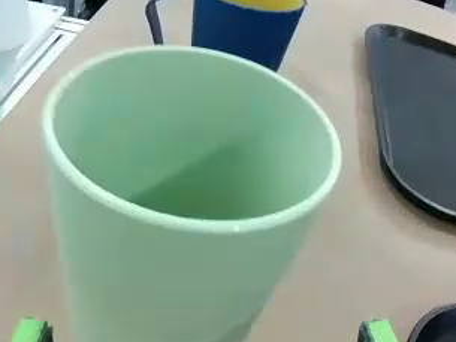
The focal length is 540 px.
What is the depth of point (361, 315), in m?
0.310
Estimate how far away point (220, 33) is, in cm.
34.4
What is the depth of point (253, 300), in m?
0.158
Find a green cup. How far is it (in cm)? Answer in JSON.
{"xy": [181, 241], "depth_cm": 12.5}
